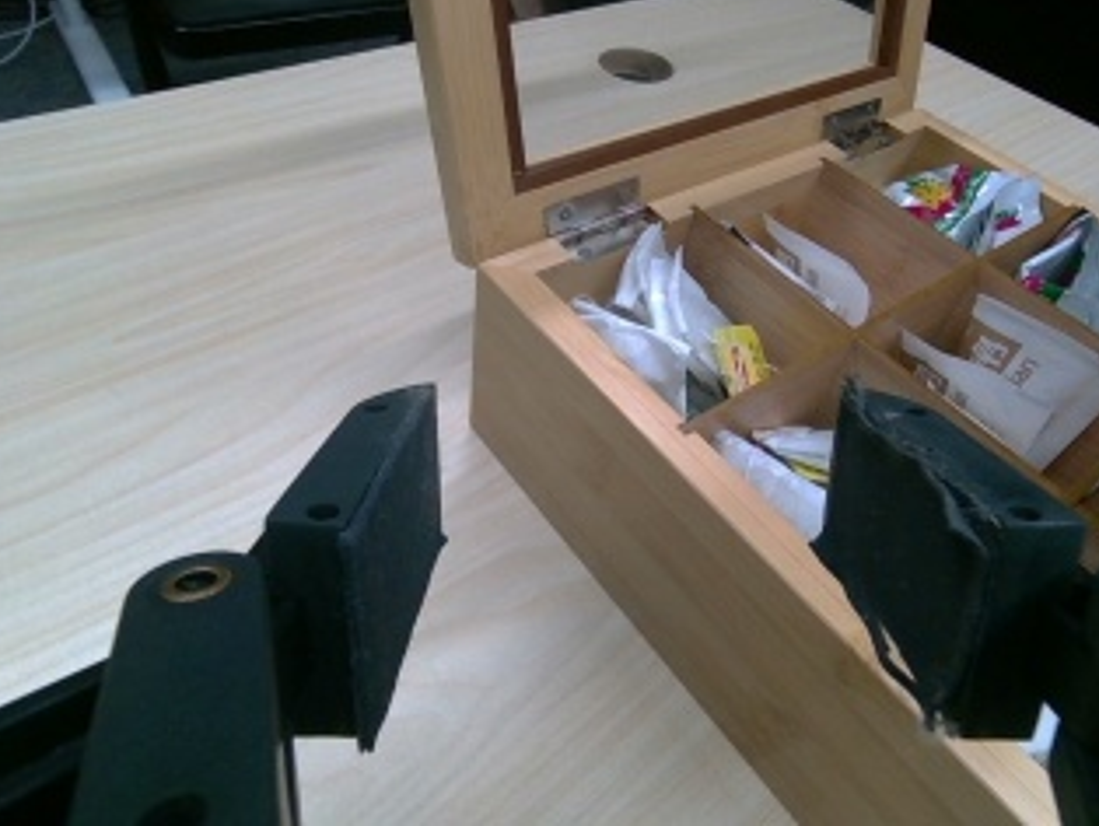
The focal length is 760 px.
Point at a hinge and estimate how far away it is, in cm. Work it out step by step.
Pixel: (596, 222)
Opposite edges: (591, 195), (611, 251)
Apparent size = √((611 - 591)² + (251 - 195)²) = 59 px
Physical size ≈ 2.0 cm
Distance = focal length · physical size / apparent size = 760 · 2.0 / 59 = 25.8 cm
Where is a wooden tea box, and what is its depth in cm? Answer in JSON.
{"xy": [701, 110], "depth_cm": 26.4}
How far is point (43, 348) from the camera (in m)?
0.276
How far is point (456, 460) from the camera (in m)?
0.266
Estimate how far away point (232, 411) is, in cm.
26.8
